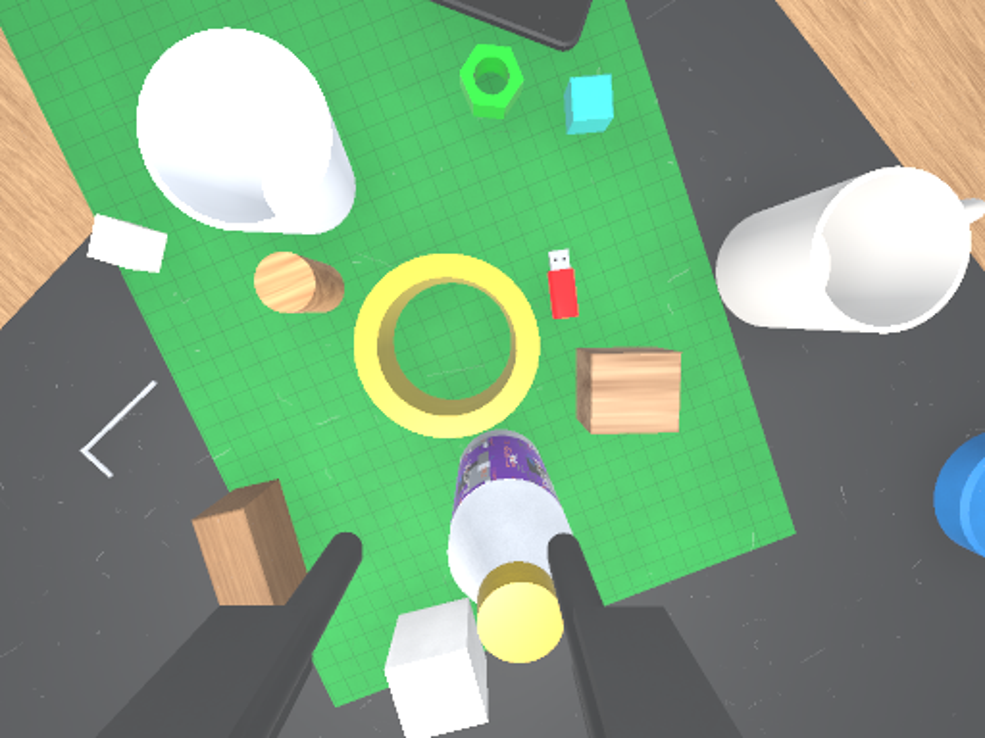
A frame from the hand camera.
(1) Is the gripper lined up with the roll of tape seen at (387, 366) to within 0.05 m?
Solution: no
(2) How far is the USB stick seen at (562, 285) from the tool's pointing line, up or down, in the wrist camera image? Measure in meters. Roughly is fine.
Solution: up: 0.09
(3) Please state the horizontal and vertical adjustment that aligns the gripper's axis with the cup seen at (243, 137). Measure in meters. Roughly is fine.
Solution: left: 0.12 / up: 0.17
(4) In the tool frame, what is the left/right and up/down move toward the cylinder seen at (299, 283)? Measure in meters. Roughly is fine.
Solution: left: 0.09 / up: 0.09
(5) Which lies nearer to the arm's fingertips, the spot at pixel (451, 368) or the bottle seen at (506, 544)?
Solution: bottle seen at (506, 544)
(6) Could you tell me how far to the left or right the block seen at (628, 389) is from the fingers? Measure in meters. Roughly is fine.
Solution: right: 0.09
